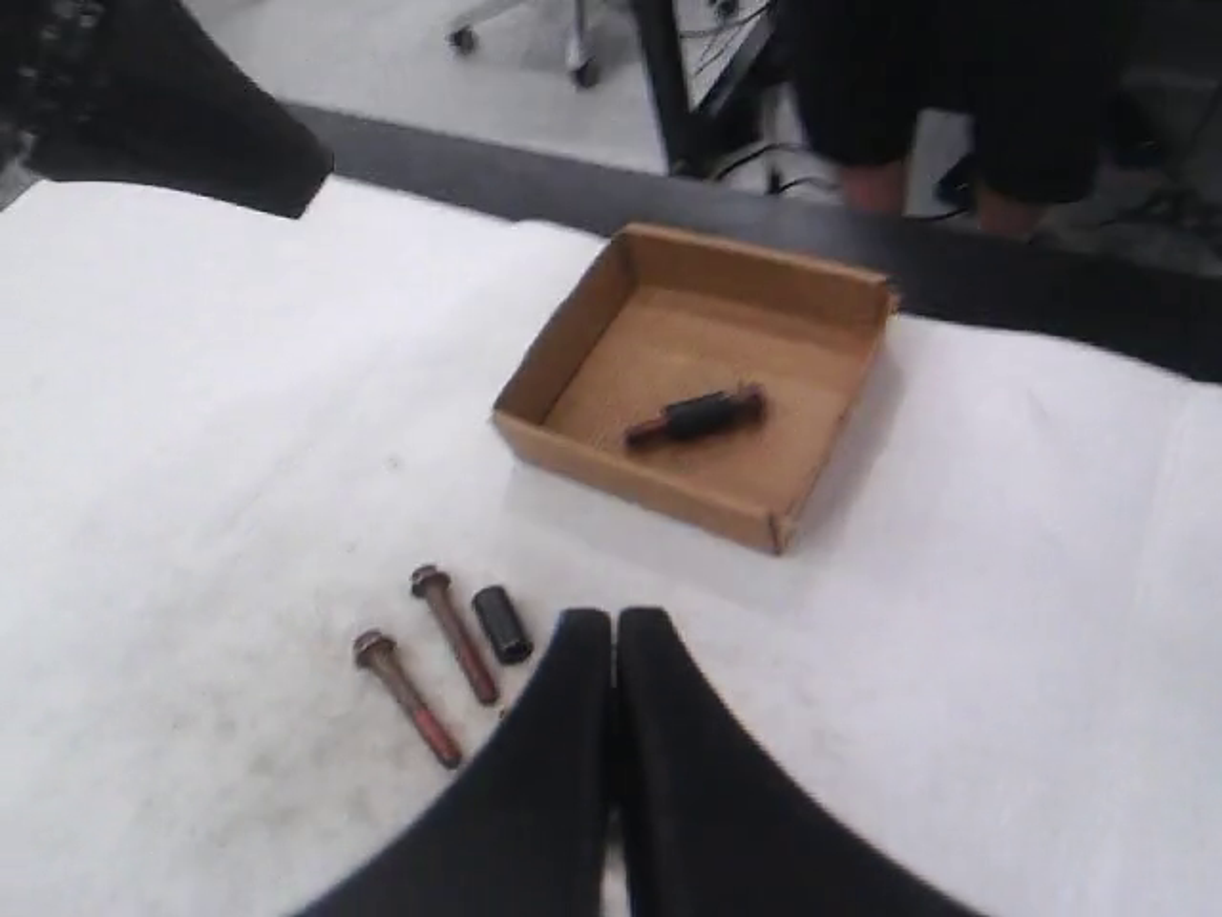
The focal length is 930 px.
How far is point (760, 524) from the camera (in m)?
0.412
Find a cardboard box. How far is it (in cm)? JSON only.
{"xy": [676, 316], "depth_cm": 53.5}
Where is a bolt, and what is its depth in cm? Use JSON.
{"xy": [375, 654], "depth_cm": 42.9}
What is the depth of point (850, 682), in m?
0.391
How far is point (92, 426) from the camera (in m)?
0.570
